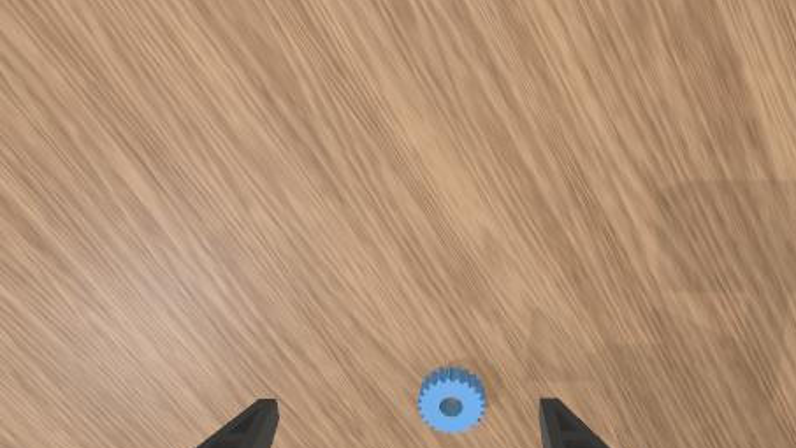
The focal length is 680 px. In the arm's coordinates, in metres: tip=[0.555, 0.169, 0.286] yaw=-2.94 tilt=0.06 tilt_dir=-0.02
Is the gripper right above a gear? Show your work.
Gear: at (455, 389)
Where the gripper would land: (463, 124)
Error right in the picture ≈ -0.004 m
Error up in the picture ≈ -0.156 m
Picture right, in the arm's axes = (cos(yaw), sin(yaw)) = (cos(-2.94), sin(-2.94)) = (-0.980, -0.200)
Picture up, in the arm's axes = (-sin(yaw), cos(yaw)) = (0.200, -0.980)
Move = error right × picture right + error up × picture up = -0.004 × (-0.980, -0.200) + (-0.156) × (0.200, -0.980) = (-0.027, 0.154) m
New position = tip + move = (0.555, 0.169) + (-0.027, 0.154) = (0.528, 0.323) m
Length of the move = √((-0.027)² + 0.154²) = 0.156 m
Lined up (within 0.02 m)? 0.156 ≥ 0.02, so no
